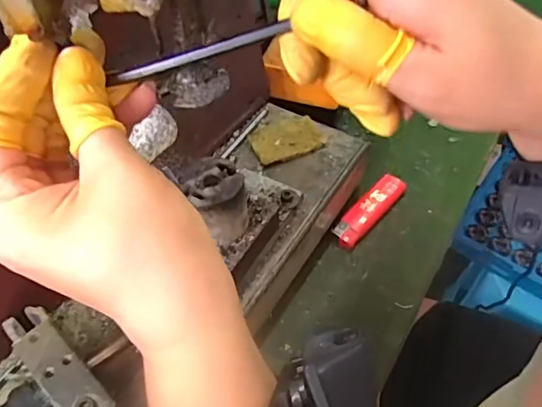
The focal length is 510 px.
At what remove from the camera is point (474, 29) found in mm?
178

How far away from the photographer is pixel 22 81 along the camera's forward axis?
0.621 feet

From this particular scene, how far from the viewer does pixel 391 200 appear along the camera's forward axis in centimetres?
40.3

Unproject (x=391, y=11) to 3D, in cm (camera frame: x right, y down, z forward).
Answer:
(4.4, -7.0, 18.5)

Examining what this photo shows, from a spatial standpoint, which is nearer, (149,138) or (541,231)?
(541,231)

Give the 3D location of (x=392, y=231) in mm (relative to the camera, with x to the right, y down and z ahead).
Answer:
(97, 22, 396)

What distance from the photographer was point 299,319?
1.160 feet

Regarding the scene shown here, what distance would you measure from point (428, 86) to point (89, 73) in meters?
0.129

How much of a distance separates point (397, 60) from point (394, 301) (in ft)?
0.719

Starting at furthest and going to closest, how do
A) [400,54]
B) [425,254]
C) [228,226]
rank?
1. [425,254]
2. [228,226]
3. [400,54]

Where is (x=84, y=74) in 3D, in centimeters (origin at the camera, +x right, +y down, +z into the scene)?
(-7.0, -4.9, 20.0)

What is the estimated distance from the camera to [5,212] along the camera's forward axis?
7.01 inches

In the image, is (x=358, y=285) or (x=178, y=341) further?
(x=358, y=285)

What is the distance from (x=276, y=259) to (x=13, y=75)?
188 mm

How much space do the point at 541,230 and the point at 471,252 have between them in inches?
19.89

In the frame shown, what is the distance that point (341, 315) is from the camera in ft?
1.166

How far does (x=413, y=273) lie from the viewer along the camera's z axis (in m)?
0.375

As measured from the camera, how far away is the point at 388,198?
15.92 inches

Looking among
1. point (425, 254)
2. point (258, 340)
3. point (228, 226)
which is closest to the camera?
point (228, 226)

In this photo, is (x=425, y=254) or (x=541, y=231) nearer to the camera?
(x=541, y=231)

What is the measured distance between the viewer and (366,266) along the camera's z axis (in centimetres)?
37.7

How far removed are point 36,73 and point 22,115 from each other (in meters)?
0.016
